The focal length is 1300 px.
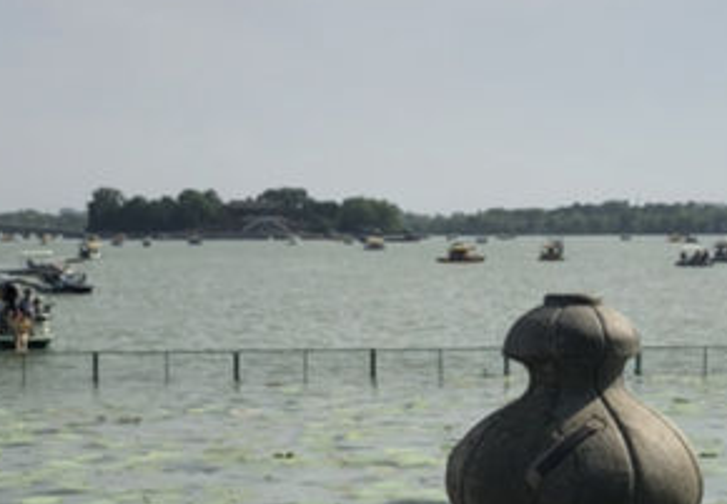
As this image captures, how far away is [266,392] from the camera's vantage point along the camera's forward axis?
1452 inches

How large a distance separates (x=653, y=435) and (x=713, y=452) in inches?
871

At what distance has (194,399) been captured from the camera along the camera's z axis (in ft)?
115

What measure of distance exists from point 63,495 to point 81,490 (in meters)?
0.48

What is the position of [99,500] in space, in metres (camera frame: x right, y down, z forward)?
(-4.14, 3.90, 20.34)

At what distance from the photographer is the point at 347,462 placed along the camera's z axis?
23.9m

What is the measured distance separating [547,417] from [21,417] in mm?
29499

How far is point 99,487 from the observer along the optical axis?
70.4 feet

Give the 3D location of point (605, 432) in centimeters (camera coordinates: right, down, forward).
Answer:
(65, 49, 345)

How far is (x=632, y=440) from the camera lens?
345 cm

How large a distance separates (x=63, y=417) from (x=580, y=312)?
29.1 metres

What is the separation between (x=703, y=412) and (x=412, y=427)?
25.0 ft

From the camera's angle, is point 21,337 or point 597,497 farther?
point 21,337

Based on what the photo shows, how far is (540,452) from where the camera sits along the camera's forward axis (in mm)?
3417

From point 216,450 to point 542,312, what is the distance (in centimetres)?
2260

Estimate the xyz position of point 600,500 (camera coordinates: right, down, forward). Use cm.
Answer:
(62, 65, 335)

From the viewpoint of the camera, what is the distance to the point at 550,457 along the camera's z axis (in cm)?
339

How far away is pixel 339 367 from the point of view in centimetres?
4450

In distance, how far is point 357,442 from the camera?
26.6 metres
